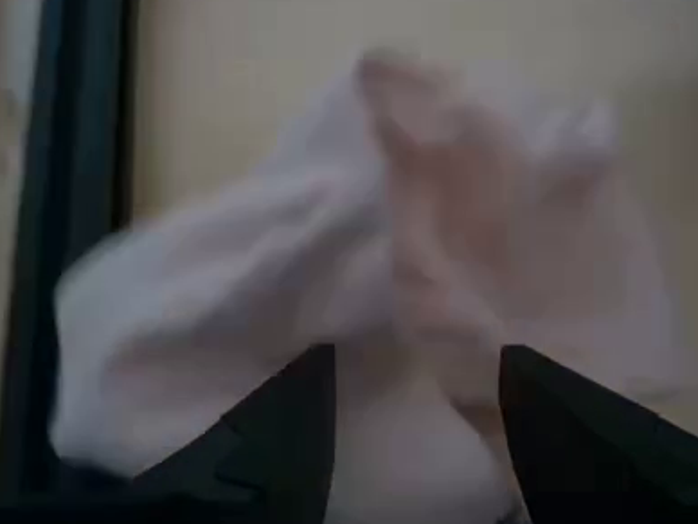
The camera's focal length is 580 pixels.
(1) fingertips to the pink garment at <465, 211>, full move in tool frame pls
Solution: 1.3cm to the right, 2.2cm up and 3.9cm forward, relative to the hand.
